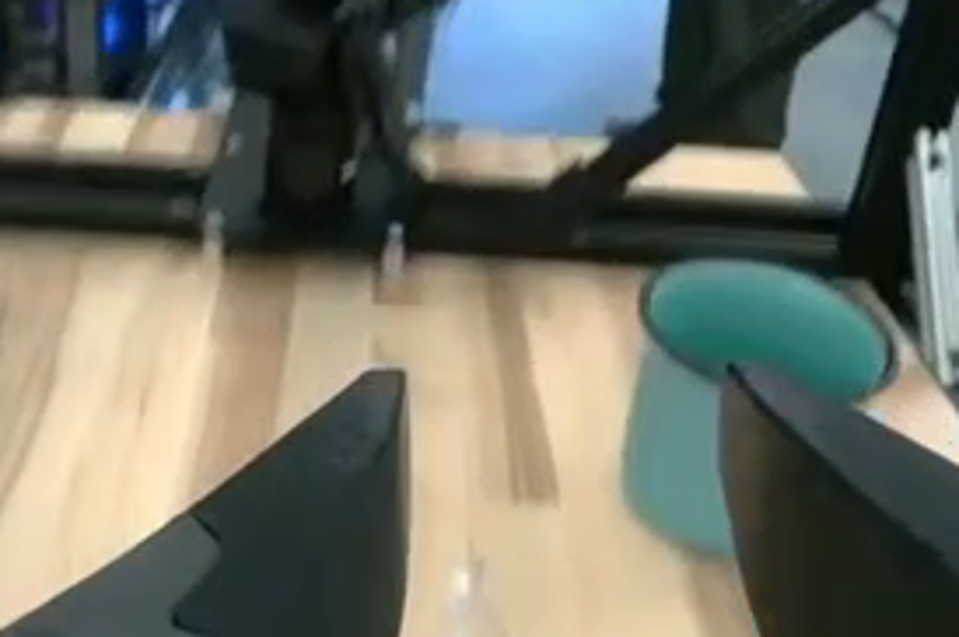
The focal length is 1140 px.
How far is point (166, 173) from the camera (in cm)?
72.7
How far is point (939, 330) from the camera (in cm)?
65.5
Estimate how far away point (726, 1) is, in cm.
216.0
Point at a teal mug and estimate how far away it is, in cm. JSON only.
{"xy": [729, 313], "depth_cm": 52.9}
